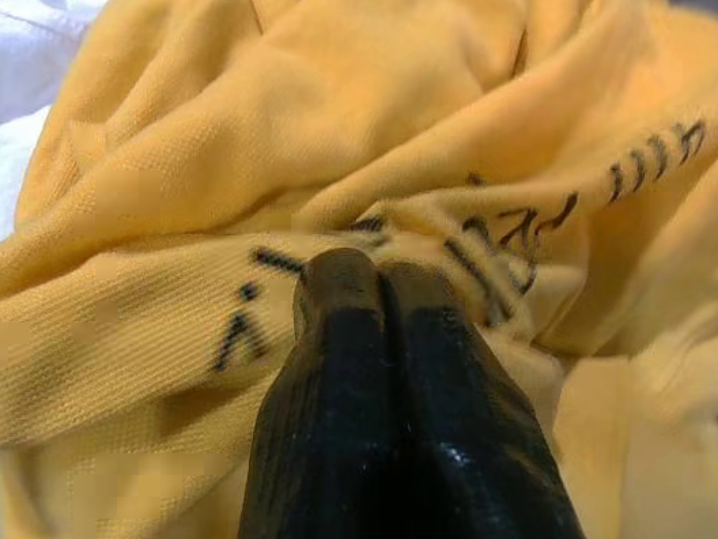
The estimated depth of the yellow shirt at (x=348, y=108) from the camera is 12.7cm.
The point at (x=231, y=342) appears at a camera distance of 9.8cm.
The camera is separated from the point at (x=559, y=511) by 5.5cm.
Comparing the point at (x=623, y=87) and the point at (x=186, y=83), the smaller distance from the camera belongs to the point at (x=186, y=83).
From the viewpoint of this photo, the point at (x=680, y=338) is 18.3cm away.
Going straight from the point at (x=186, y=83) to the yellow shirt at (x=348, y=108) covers 4.1cm.
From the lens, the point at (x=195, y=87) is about 13.3cm away.
